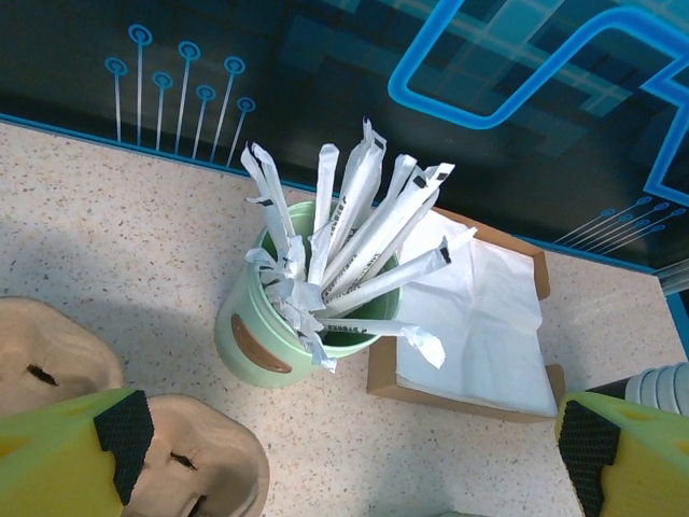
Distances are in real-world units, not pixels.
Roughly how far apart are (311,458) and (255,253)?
0.750ft

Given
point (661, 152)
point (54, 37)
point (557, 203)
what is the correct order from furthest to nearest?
1. point (557, 203)
2. point (661, 152)
3. point (54, 37)

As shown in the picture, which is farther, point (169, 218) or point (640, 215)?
point (640, 215)

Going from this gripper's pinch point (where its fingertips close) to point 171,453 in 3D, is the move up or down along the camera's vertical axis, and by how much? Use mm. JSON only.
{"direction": "down", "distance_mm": 99}

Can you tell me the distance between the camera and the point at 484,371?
0.42m

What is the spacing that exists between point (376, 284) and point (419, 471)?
0.24 metres

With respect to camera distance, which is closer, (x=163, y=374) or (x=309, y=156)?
(x=163, y=374)

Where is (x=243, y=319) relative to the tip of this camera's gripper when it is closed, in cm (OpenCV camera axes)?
(-7.0, 0.8, 19.4)

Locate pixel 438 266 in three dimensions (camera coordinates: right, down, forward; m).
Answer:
(0.055, 0.005, 0.246)

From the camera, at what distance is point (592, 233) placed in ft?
2.06

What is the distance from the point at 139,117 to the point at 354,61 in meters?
0.21

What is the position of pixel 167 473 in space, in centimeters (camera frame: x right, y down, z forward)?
(-11.8, 14.4, 27.8)

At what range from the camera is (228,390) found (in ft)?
1.20

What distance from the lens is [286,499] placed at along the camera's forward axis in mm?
349

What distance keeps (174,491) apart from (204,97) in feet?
1.06

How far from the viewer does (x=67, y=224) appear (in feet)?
1.20

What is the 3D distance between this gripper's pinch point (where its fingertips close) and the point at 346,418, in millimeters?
326

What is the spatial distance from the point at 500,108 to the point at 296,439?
1.195 ft

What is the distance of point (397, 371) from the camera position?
37.6 cm

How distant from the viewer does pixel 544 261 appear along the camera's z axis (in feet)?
1.72

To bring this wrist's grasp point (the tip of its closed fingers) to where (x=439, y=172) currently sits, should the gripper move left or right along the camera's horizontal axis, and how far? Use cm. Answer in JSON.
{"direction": "right", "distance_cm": 5.6}

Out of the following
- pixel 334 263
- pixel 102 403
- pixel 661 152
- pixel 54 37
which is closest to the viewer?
pixel 102 403

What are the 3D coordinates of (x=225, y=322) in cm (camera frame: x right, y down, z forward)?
(-9.4, 5.1, 33.0)

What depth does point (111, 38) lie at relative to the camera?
0.33 metres

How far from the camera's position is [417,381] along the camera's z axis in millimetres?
383

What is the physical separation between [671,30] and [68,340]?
49.7 centimetres

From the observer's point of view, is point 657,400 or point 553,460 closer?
point 657,400
